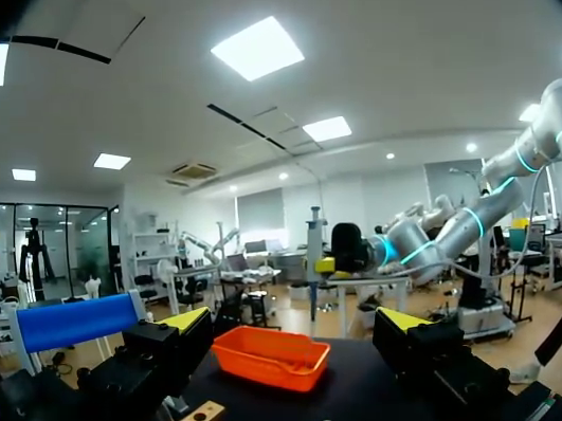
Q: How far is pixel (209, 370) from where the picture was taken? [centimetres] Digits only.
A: 47.9
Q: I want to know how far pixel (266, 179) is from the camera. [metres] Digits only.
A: 5.072
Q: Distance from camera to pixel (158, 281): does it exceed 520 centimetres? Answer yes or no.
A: no
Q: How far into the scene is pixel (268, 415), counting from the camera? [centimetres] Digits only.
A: 30.2
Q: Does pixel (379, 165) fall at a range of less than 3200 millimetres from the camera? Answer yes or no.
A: no
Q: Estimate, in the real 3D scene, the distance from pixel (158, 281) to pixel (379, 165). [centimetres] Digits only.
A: 537.0
